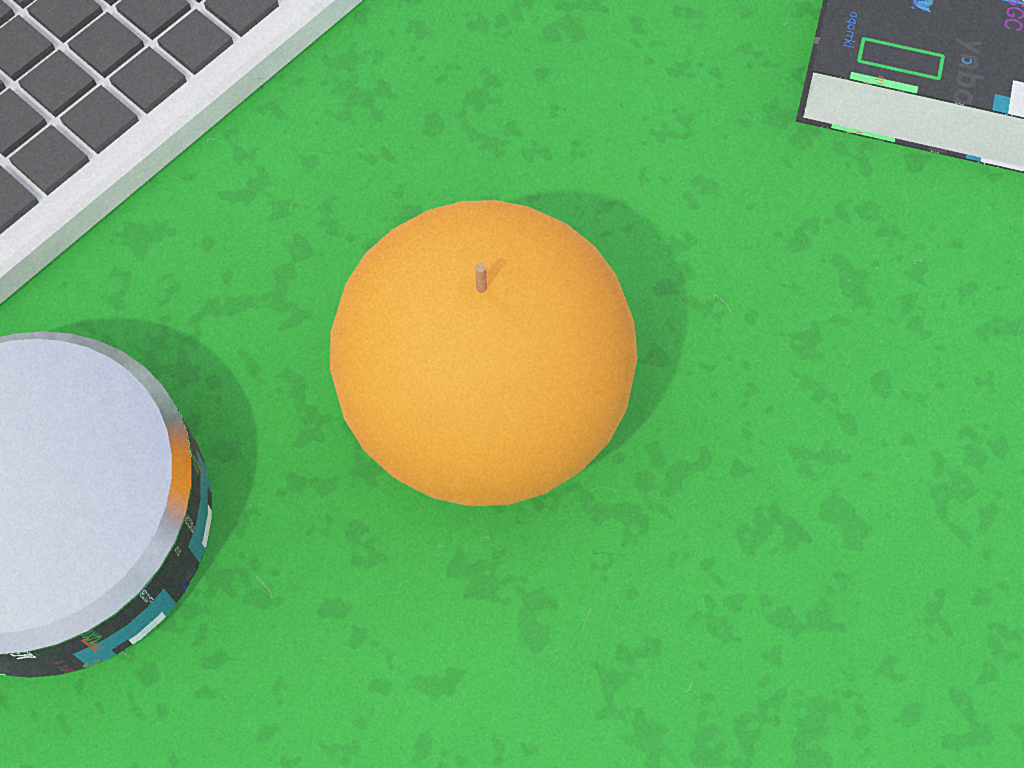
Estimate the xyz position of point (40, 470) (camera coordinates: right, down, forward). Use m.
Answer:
(-0.117, 0.021, 0.343)

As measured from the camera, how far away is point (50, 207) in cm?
39.8

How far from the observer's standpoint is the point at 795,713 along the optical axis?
1.165 feet

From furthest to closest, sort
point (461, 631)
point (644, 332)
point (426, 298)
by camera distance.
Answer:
point (644, 332) > point (461, 631) > point (426, 298)

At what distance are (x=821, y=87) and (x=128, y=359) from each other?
214 mm

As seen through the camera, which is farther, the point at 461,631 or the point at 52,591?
the point at 461,631

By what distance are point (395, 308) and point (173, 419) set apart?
0.228ft

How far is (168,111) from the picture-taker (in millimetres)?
411

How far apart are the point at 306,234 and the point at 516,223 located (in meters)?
0.098

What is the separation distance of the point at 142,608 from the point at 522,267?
0.415 ft

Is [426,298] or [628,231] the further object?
[628,231]

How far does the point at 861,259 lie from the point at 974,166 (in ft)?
0.162

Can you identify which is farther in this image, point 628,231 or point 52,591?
point 628,231

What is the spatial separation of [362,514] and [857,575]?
0.438 ft

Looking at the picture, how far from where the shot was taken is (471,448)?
325mm

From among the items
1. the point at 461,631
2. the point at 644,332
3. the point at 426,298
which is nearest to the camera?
the point at 426,298

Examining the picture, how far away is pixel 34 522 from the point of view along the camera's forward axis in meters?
0.338

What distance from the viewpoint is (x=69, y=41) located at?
41.8cm

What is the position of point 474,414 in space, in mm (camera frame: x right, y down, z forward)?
(-9, 7, 320)

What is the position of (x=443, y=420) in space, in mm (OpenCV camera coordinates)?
(-16, 8, 322)

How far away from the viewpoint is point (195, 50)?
0.417 m

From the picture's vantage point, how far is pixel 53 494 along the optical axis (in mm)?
341

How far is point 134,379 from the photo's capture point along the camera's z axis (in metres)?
0.353
